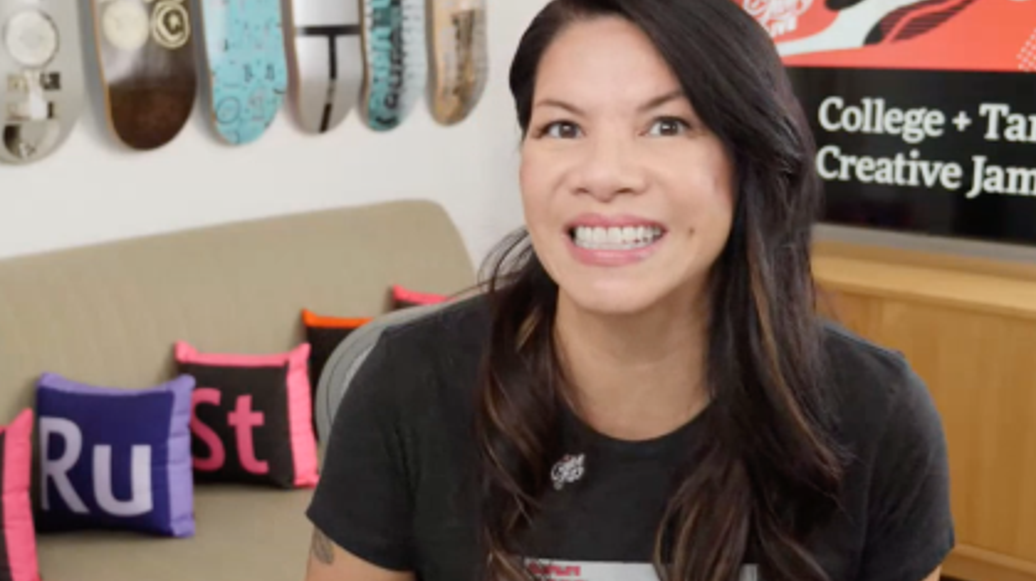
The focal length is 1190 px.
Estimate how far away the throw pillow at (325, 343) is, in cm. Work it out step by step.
Edge pixels: (370, 318), (311, 394)
Real size ≈ 23.4 cm
Size in the image = √((370 - 311)² + (394 - 318)²) = 96 px
Distance = focal length · real size / size in the image = 1190 · 23.4 / 96 = 290.1 cm
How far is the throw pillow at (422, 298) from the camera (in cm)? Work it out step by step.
Edge pixels: (389, 297), (448, 297)
Real size ≈ 15.6 cm
Size in the image = 448 - 389 = 59 px
Distance = focal length · real size / size in the image = 1190 · 15.6 / 59 = 314.6 cm
